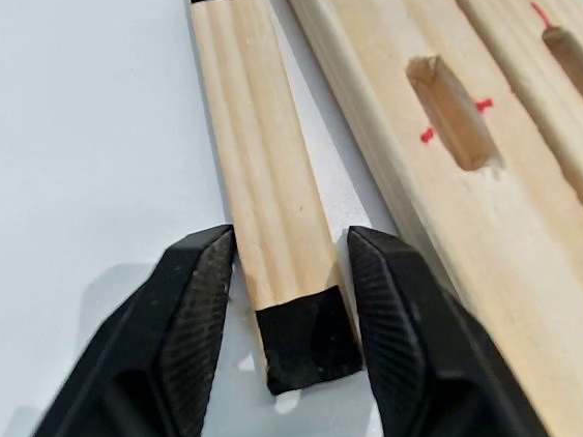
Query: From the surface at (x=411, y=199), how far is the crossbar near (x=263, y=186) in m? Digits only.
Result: 0.046
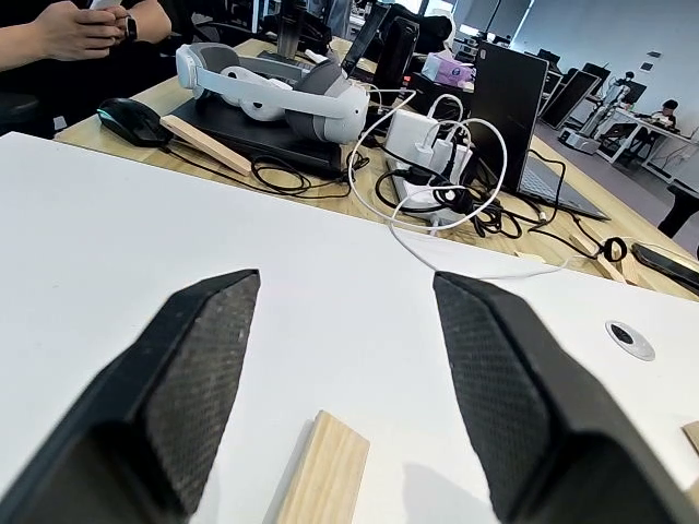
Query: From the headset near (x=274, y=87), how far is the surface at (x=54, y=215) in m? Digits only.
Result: 0.308
